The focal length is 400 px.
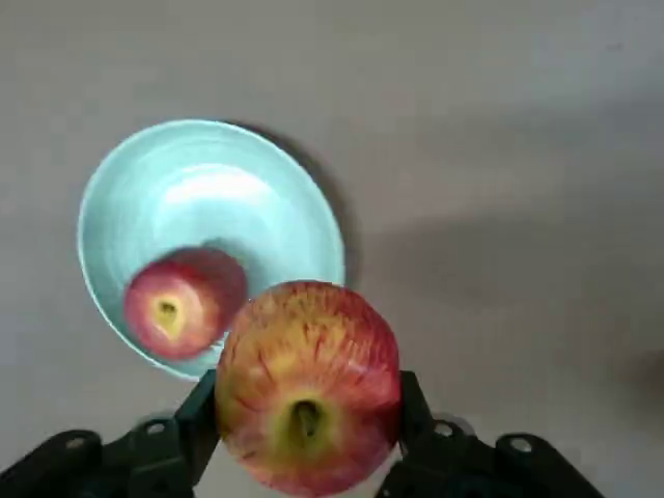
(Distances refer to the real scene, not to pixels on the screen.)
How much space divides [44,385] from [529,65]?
48.2 centimetres

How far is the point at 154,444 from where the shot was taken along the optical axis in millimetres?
97

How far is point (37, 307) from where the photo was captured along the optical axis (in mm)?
352

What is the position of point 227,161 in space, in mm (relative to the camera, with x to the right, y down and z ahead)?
(-76, -67, 287)

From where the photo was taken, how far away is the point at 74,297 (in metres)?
0.345

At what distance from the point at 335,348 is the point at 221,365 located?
0.123 ft

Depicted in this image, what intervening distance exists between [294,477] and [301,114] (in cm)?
23.2

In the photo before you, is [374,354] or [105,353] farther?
[105,353]

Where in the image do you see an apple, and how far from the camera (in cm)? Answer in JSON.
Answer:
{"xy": [307, 386], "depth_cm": 11.8}

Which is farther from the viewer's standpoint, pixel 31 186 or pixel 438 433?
pixel 31 186

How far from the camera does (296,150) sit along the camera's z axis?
0.290 meters

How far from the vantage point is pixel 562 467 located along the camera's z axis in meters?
0.089

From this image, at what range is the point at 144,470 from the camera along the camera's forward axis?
3.21 inches

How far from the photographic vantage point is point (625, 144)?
26.5 centimetres

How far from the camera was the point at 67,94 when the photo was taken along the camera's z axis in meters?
0.299

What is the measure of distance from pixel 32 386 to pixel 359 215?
34.9cm

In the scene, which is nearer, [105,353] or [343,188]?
[343,188]

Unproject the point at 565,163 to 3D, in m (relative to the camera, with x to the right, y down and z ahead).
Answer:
(0.158, -0.062, 0.272)
